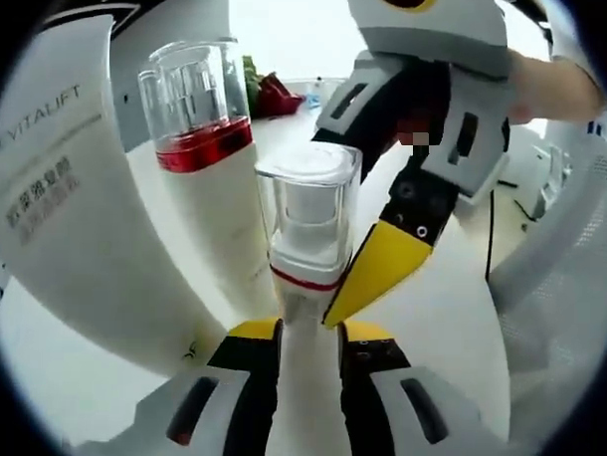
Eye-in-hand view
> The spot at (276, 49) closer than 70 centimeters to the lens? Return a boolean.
false
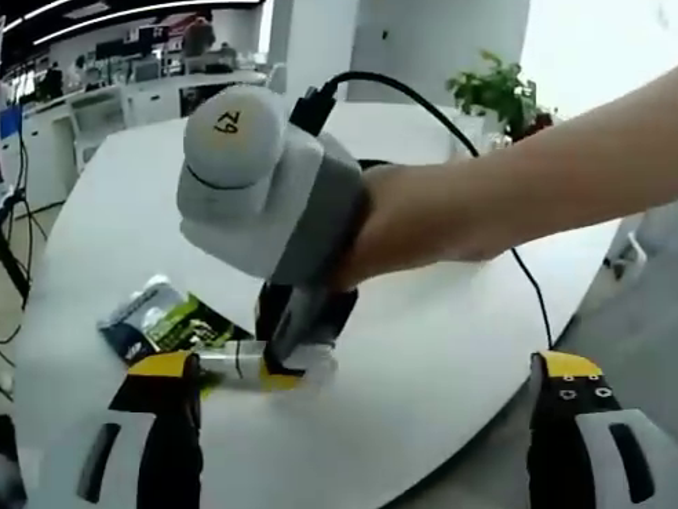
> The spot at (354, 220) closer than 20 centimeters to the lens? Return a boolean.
true
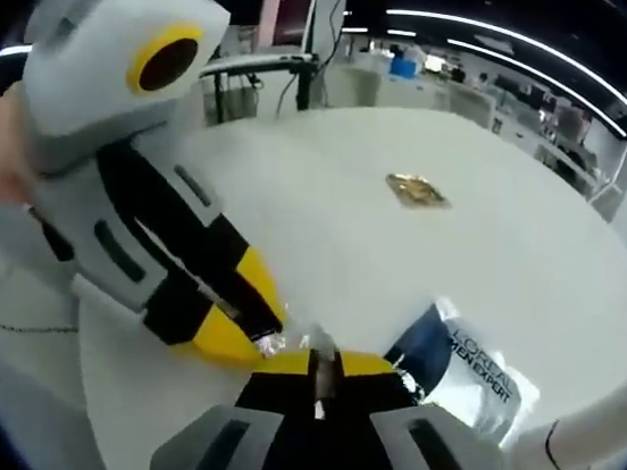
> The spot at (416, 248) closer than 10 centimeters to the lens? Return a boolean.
false
